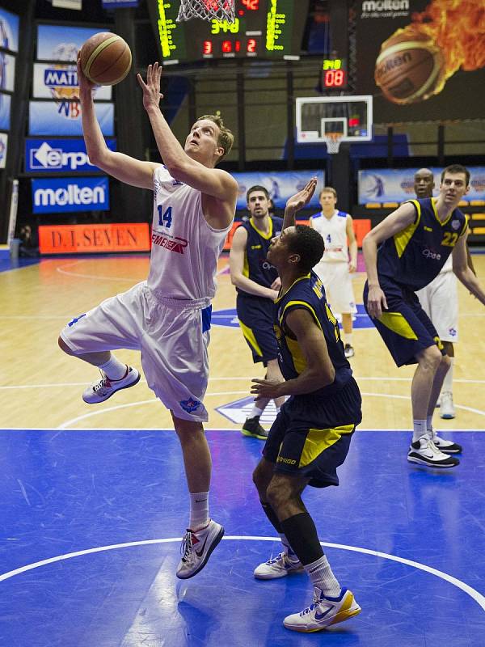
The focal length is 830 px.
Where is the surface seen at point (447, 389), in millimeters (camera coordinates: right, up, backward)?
(1712, -551, -6918)

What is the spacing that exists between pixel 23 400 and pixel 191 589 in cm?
415

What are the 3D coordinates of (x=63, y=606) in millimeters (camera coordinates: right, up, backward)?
(-796, -1260, -3682)

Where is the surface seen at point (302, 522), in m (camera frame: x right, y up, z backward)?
(0.25, -0.84, -3.47)

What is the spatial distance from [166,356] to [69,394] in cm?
404

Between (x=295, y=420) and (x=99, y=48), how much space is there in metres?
2.02

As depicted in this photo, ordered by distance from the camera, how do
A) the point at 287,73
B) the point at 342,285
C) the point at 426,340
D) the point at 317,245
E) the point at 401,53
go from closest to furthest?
the point at 317,245, the point at 426,340, the point at 342,285, the point at 401,53, the point at 287,73

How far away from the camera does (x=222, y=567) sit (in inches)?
163

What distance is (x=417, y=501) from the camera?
494 cm

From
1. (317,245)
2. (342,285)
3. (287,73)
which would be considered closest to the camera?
(317,245)

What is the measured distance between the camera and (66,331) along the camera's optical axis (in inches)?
165

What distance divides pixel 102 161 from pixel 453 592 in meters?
2.65

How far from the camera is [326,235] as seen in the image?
10320mm

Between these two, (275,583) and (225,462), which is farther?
(225,462)

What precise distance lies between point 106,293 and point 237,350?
18.1ft

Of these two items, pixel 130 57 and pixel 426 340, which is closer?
pixel 130 57

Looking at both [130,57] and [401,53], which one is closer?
[130,57]

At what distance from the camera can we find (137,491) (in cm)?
516

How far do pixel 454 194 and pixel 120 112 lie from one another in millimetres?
19479

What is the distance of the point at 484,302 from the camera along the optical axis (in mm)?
5449

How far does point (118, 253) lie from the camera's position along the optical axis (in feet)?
77.4

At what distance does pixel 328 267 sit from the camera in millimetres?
10289

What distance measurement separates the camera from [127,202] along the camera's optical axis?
23953mm
